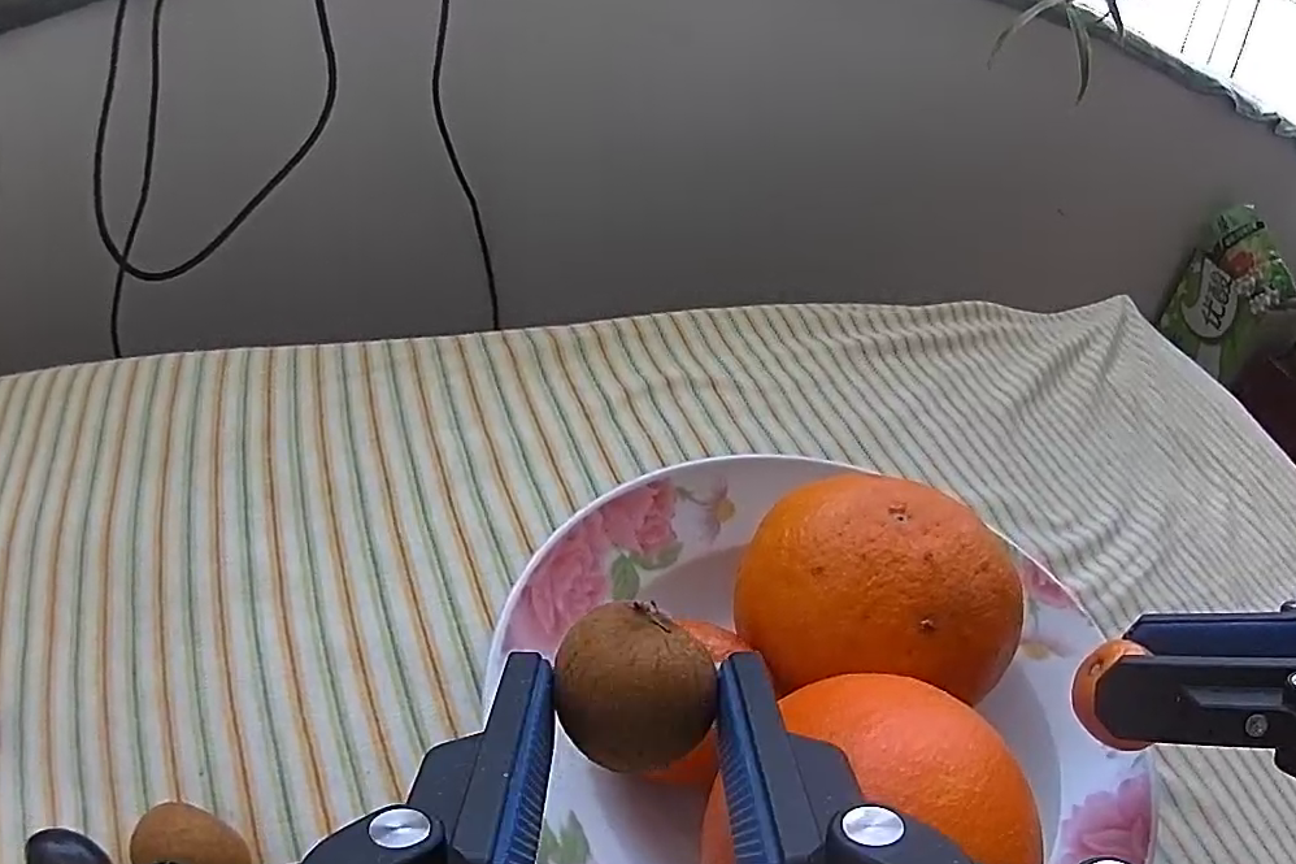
Scanning the image like a line of Arabic text, which would you come to first, the brown round fruit at (633,672) or the small orange fruit at (862,572)?

the small orange fruit

To increase the gap between the small orange fruit at (862,572) and the brown round fruit at (633,672) by moving only the small orange fruit at (862,572), do I sweep it right or left in the image?

right

Does the brown round fruit at (633,672) fall short of being as far from the camera as the small orange fruit at (862,572)?

yes

Would swinging the camera left bring the striped cloth at (213,578) closer to the middle of the image?

yes

Suppose a radar at the camera lens pinged once. Would the echo off the small orange fruit at (862,572) arrive after the echo off the brown round fruit at (633,672)?

yes

